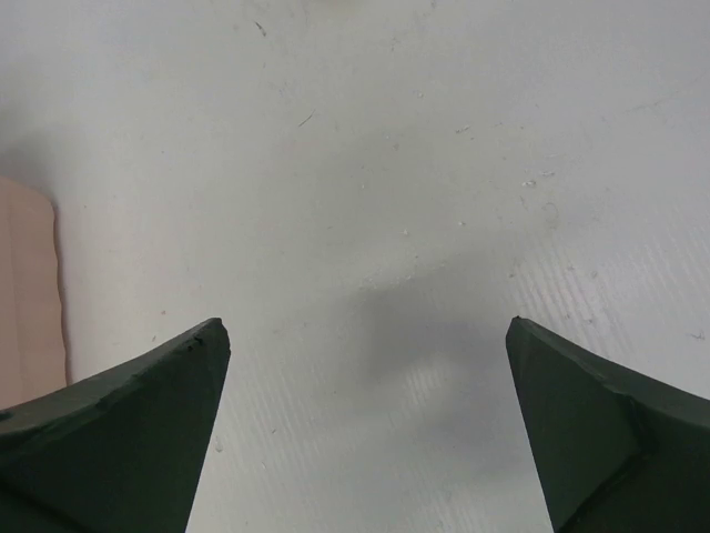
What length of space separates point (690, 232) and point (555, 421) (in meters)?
0.17

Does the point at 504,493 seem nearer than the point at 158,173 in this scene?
Yes

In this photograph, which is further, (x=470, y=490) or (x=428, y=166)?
(x=428, y=166)

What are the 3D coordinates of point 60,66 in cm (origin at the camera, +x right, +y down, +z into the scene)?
(-20.0, -13.6, 33.2)

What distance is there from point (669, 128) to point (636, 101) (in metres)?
0.02

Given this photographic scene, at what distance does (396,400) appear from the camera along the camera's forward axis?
25.0cm

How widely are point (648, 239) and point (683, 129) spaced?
0.189ft

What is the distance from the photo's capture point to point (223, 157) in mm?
293

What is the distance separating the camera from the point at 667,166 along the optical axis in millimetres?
230

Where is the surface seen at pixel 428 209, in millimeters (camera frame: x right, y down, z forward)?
(40, -31, 257)

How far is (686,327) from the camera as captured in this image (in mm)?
220

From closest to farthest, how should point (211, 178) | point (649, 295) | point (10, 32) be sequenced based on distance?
1. point (649, 295)
2. point (211, 178)
3. point (10, 32)

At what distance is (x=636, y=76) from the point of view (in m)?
0.24

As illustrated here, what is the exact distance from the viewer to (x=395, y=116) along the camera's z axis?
267 millimetres

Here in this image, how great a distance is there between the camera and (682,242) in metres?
0.23

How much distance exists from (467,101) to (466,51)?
0.094 feet

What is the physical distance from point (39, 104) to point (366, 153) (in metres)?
0.23

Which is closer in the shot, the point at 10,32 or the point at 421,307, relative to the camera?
the point at 421,307

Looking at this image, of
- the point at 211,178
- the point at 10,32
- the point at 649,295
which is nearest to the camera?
the point at 649,295

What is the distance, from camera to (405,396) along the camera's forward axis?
24.9 cm

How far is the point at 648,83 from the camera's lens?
0.771ft

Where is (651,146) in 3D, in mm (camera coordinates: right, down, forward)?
(148, -60, 232)

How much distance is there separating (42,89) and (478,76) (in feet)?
0.95
